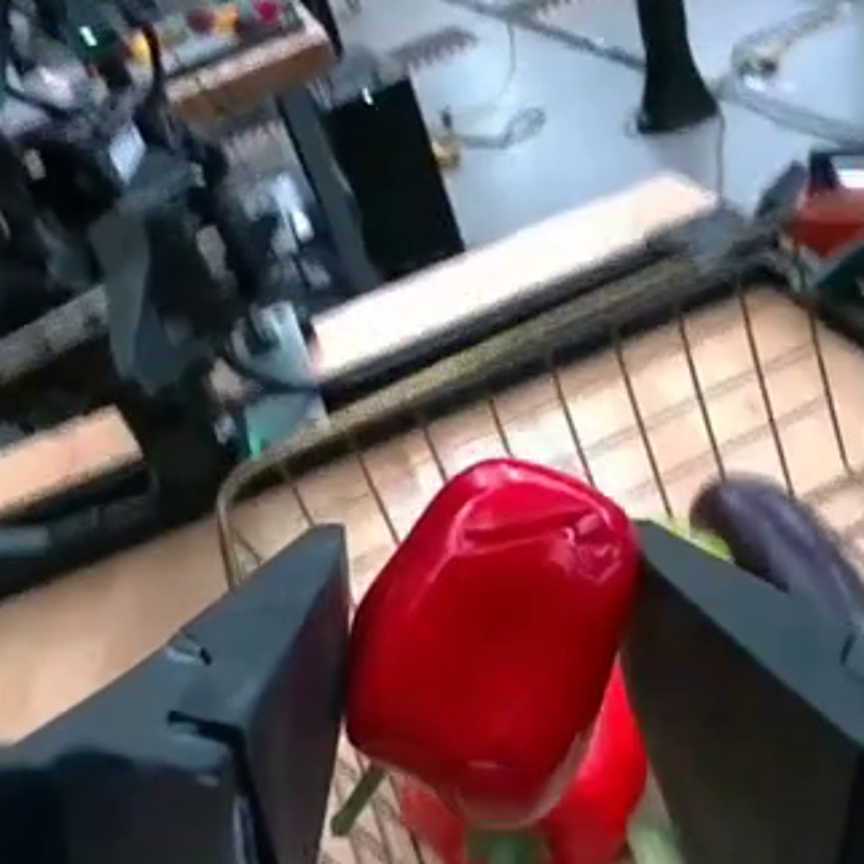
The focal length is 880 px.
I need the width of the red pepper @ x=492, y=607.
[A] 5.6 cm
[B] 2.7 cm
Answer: [B] 2.7 cm
